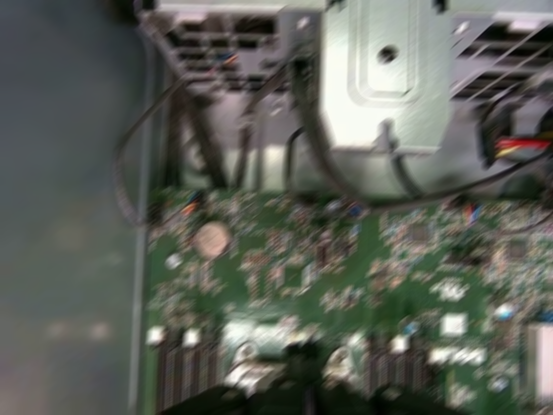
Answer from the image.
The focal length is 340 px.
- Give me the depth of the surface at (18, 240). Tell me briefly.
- Roughly 11.3 centimeters from the viewpoint.
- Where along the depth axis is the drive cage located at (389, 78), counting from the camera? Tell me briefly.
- It's 12.5 centimeters away.
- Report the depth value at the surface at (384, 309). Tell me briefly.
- Looks like 20.2 centimeters.
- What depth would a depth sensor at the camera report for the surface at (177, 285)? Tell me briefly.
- It's 20.7 centimeters away.
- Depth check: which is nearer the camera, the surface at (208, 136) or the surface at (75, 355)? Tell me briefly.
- The surface at (75, 355), it seems.
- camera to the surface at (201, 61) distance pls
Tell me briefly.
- Approximately 17.6 centimeters.
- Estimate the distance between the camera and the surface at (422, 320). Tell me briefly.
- The camera is 20.1 centimeters from the surface at (422, 320).
